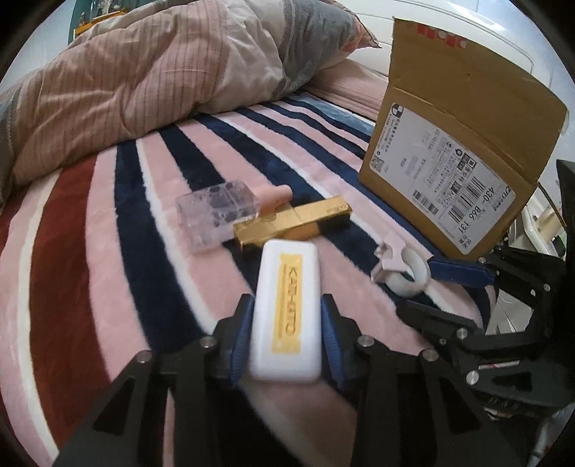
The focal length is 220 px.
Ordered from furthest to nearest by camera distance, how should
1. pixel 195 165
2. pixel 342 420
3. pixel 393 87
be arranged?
pixel 195 165 > pixel 393 87 > pixel 342 420

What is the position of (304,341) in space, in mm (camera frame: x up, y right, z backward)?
(-47, 9, -98)

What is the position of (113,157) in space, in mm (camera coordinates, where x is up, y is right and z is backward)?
(112, -227, -205)

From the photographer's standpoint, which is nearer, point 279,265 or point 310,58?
point 279,265

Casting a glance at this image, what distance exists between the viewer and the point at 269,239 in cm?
13.8

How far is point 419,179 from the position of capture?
0.159 meters

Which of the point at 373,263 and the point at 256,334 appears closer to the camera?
the point at 256,334

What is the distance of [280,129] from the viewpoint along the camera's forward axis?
0.915ft

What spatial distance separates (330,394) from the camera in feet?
0.296

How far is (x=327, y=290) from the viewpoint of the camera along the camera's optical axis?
0.132 m

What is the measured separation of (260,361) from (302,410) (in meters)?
0.034

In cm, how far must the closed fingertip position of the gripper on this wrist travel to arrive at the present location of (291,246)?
3.3

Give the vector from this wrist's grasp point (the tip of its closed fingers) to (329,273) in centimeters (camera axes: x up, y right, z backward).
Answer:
(1.5, 2.8, -1.0)

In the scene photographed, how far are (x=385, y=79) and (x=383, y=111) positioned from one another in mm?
609

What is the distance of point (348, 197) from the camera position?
199 millimetres

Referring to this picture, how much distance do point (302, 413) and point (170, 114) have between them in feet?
1.233

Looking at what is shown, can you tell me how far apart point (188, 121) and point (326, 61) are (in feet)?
1.138

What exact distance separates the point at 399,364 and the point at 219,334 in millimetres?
74

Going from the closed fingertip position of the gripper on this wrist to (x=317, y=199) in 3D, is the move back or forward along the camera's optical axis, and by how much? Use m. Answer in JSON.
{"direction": "forward", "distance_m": 0.058}

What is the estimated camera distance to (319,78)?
1.429ft

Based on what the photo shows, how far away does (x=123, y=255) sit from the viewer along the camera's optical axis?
12.2 cm

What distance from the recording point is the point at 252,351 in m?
0.094

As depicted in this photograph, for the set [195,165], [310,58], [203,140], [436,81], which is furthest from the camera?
[310,58]

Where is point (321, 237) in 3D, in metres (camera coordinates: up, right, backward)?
(0.004, 0.026, -0.161)

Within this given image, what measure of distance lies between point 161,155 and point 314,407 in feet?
0.891

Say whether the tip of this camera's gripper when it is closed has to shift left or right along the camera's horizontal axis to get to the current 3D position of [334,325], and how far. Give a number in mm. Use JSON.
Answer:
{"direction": "right", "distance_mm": 21}
